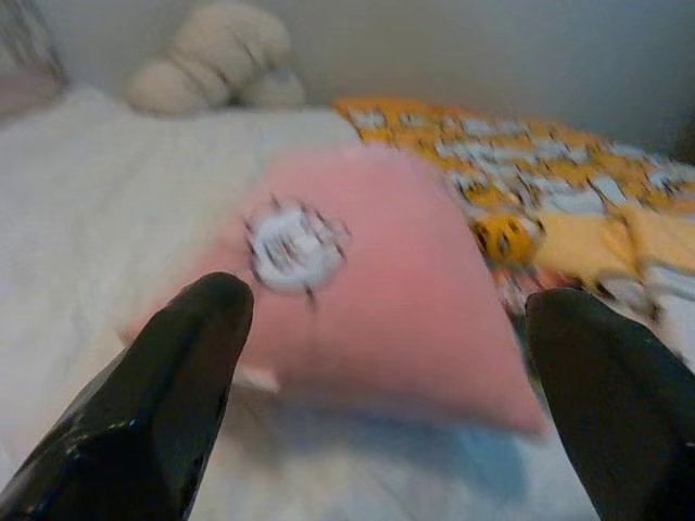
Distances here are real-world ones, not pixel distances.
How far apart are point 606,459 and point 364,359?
0.673 ft

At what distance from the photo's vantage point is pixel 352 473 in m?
0.310

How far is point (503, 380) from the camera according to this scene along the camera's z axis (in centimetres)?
28.8

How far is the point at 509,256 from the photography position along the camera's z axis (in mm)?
552

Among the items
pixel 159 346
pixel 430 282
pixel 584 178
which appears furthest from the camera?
pixel 584 178

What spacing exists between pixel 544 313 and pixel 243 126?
1016 millimetres

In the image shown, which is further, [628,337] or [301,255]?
[301,255]

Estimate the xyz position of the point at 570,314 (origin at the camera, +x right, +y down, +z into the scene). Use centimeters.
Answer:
(4.3, 1.0, 8.7)

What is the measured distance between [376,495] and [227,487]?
10.1 cm

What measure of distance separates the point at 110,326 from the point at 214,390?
369 millimetres

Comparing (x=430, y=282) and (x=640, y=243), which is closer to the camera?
(x=430, y=282)

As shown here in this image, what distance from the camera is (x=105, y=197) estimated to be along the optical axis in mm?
626

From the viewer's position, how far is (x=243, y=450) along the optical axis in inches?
12.23

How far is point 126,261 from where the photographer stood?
48.5 cm

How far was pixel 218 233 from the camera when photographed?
0.328m

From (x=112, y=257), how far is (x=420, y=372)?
1.260 ft

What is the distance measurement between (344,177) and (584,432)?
325 millimetres

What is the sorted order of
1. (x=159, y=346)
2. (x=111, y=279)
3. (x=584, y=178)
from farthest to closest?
(x=584, y=178)
(x=111, y=279)
(x=159, y=346)

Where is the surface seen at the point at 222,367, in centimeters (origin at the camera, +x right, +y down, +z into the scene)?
(-2.5, 2.0, 8.5)

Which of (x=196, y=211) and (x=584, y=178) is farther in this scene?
(x=584, y=178)

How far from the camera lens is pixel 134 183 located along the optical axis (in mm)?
677

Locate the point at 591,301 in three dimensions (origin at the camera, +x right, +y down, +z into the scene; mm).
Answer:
(48, 7, 89)

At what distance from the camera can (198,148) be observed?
856 millimetres
